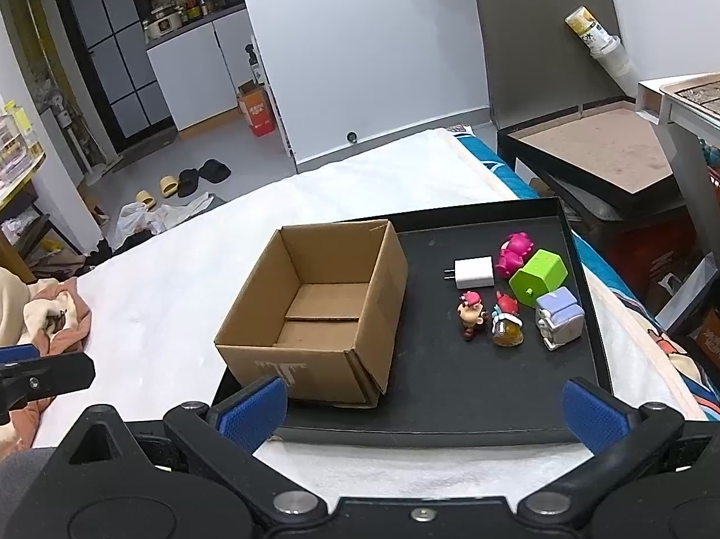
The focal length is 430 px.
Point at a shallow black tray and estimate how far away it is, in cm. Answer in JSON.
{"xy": [469, 432], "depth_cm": 36.8}
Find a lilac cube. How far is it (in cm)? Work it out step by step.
Pixel: (559, 317)
Opposite edges: (537, 328), (580, 306)
Size in pixels = √((580 - 537)² + (328 - 306)²) = 48 px
Real size ≈ 5.3 cm
Distance = focal length × real size / size in pixels = 430 × 5.3 / 48 = 47.5 cm
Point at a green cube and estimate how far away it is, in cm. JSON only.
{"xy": [540, 274], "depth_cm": 47.5}
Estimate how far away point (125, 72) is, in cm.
253.4
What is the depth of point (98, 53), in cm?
233.3
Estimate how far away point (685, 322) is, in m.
0.76
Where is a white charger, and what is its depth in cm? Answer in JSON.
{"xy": [475, 272], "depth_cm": 53.6}
